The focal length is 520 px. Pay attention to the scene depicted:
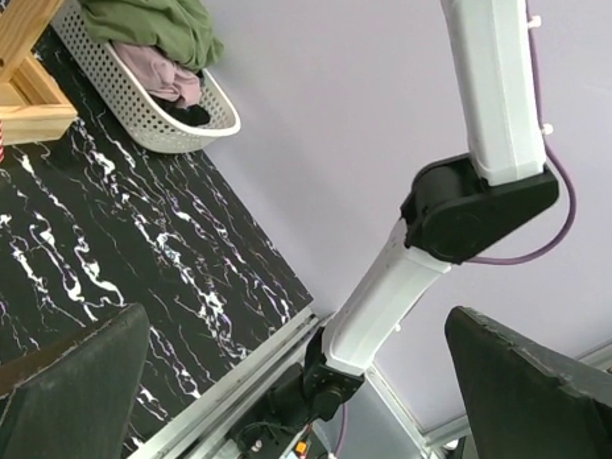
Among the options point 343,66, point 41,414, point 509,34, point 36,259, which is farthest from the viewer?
point 343,66

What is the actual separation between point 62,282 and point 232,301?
0.865 feet

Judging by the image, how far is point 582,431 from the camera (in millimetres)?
78

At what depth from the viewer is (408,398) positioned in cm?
95.8

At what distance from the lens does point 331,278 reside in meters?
0.96

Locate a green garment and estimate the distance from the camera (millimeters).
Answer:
(141, 8), 756 millimeters

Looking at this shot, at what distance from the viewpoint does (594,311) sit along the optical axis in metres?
0.81

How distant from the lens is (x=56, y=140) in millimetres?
701

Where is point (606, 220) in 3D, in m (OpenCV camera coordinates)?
(0.459, -0.013, 0.778)

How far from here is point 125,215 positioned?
71.2 centimetres

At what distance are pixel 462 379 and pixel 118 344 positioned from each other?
8.9 centimetres

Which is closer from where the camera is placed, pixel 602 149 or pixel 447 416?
pixel 602 149

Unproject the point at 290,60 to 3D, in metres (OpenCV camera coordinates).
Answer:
(-0.027, -0.300, 0.923)

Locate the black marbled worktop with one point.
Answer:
[123,260]

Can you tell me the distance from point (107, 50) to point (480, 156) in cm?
59.1

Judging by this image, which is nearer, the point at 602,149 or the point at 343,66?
the point at 602,149

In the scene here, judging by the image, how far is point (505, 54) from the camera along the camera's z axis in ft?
1.31

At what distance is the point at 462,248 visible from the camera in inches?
18.93

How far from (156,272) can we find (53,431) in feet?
2.03
